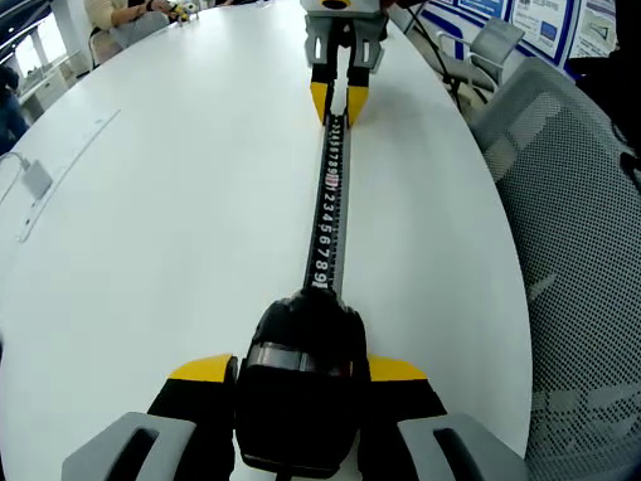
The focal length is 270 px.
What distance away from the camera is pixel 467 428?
5.2cm

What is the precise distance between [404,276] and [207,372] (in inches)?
6.08

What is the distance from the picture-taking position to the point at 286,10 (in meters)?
0.791

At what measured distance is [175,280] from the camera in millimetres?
187

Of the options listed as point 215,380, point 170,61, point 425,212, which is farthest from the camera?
point 170,61

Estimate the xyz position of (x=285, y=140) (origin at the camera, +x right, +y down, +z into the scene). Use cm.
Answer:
(-3.8, -11.0, 27.6)

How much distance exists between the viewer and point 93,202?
0.231m

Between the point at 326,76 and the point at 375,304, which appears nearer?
the point at 375,304

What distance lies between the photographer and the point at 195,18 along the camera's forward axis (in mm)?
886

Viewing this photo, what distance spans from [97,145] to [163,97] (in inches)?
5.70

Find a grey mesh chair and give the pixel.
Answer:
[588, 244]

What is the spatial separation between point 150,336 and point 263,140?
0.226 m

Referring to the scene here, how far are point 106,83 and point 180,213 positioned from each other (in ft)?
2.262

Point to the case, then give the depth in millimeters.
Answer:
(299,388), 73 millimeters

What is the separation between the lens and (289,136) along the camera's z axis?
279 millimetres

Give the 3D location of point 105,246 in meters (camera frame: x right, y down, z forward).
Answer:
(-0.211, 0.007, 0.200)

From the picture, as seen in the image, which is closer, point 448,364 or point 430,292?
point 448,364

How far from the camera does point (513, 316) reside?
0.175m

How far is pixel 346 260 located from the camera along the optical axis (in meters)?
0.201
